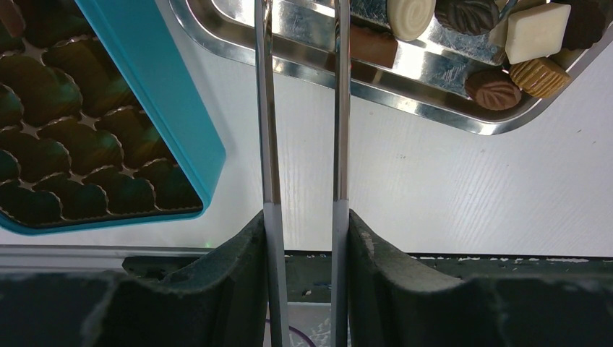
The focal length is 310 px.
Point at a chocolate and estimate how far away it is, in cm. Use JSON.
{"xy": [492, 90], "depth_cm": 20.5}
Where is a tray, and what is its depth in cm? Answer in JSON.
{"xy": [418, 87], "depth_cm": 21.8}
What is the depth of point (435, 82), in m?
0.218
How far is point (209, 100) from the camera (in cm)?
23.5
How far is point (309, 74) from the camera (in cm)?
20.7
